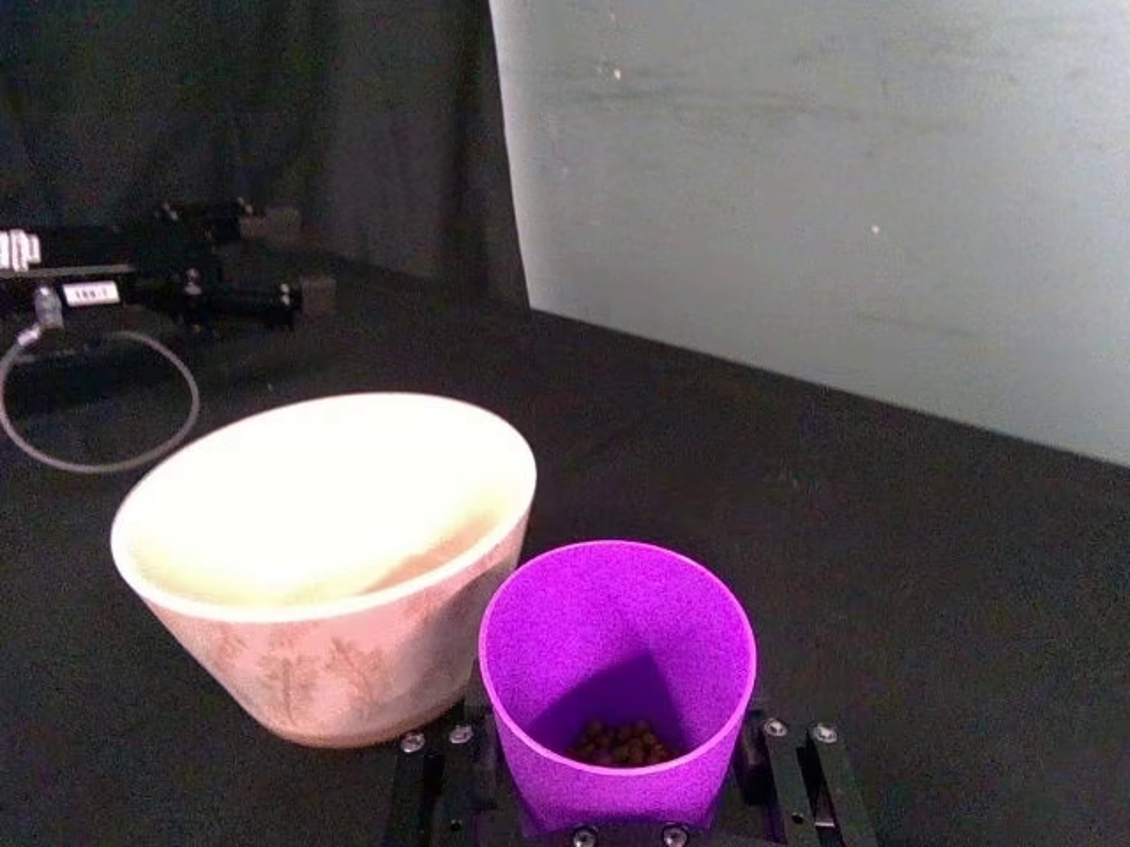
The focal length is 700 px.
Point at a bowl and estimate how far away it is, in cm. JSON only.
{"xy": [320, 532], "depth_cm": 29.1}
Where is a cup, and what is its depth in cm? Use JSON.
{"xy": [618, 644], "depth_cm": 16.6}
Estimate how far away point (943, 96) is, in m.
0.607
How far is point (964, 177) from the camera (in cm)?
61.9
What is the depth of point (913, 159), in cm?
64.1
